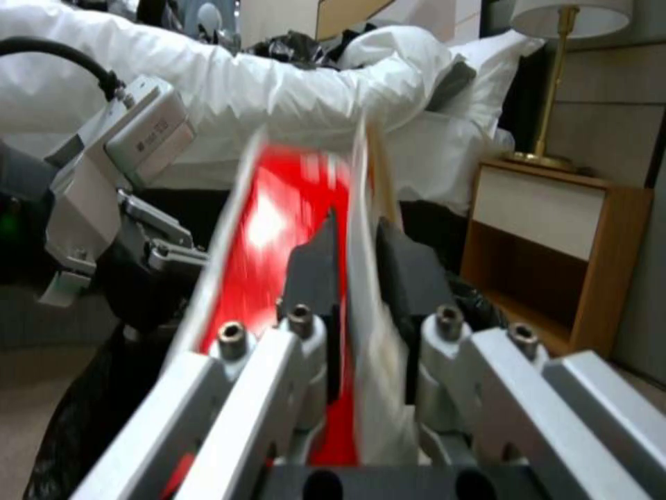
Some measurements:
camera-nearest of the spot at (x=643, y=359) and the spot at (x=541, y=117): The spot at (x=643, y=359)
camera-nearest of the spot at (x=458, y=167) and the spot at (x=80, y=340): The spot at (x=80, y=340)
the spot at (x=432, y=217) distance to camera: 112 cm
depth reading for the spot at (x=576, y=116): 112 cm
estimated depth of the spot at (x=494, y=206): 107 cm
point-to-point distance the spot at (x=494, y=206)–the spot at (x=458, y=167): 15 cm
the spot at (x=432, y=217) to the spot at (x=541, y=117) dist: 49 cm
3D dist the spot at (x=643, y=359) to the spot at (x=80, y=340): 156 cm
